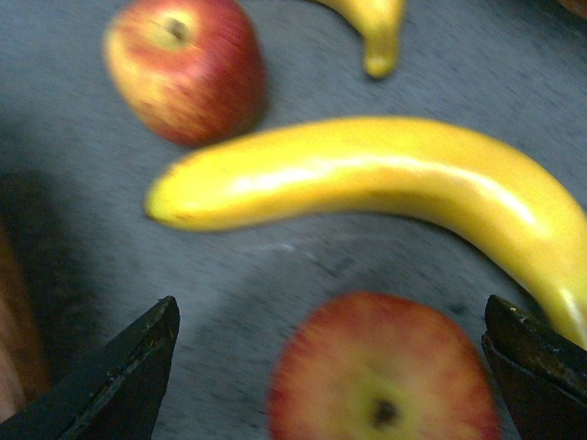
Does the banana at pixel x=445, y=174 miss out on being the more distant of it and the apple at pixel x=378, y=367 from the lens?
no
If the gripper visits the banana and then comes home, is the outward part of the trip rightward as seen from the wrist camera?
yes
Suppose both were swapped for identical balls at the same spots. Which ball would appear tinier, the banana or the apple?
the banana
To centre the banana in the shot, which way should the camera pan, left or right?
right
